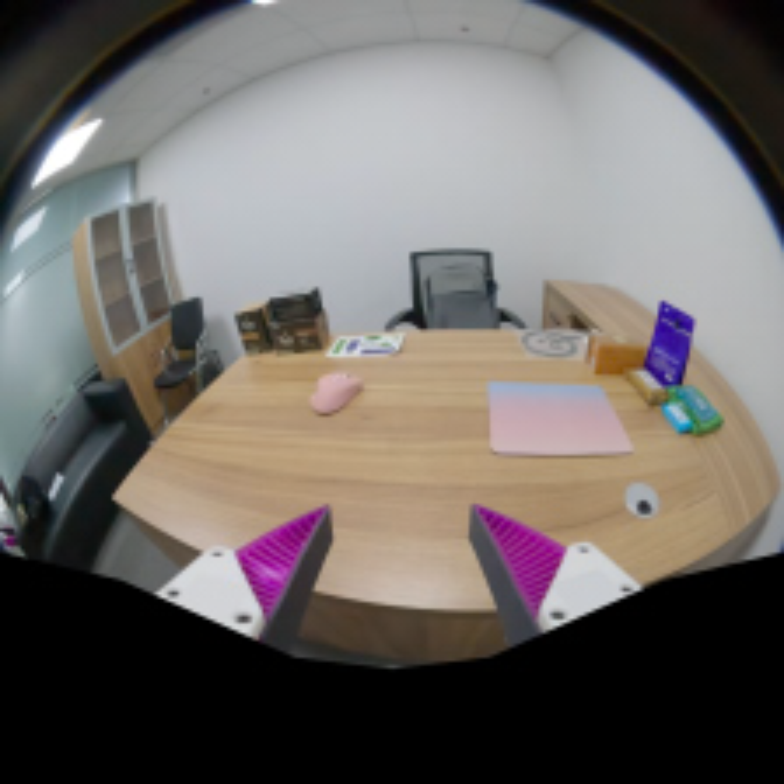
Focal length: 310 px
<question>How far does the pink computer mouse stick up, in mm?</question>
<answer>~33 mm</answer>
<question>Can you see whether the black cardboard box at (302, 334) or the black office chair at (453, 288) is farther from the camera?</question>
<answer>the black office chair</answer>
